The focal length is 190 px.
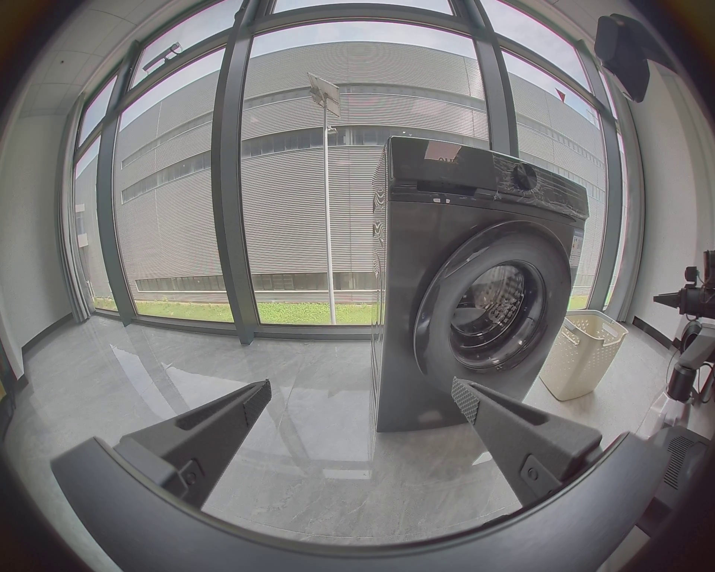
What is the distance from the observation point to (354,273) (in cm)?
108.4

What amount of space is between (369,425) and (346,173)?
112.3cm

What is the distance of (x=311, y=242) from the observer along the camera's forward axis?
3.356 feet

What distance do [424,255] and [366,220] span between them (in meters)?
0.689

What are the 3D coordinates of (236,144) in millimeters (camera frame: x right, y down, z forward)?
(-652, -760, 795)

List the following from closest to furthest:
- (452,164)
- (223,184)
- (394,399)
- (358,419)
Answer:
(452,164) → (394,399) → (358,419) → (223,184)

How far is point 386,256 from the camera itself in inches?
14.41

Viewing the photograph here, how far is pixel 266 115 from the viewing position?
2.543ft

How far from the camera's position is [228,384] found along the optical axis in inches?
29.54

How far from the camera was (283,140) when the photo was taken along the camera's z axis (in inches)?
32.83

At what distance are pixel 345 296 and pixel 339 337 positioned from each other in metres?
0.250

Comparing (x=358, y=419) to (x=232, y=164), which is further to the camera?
(x=232, y=164)

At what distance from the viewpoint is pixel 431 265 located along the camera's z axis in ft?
1.203

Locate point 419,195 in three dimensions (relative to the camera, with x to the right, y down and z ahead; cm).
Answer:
(11.3, -16.2, 32.1)

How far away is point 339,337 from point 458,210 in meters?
0.967

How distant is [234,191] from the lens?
2.847 ft

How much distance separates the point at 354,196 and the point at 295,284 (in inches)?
23.39

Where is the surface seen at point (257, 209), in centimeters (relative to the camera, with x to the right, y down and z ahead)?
(-54.9, -41.6, 95.6)

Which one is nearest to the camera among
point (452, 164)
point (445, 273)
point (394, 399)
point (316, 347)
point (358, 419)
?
point (452, 164)

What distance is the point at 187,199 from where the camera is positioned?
0.906m

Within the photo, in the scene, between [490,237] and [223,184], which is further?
[223,184]

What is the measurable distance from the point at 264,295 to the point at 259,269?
0.544 ft
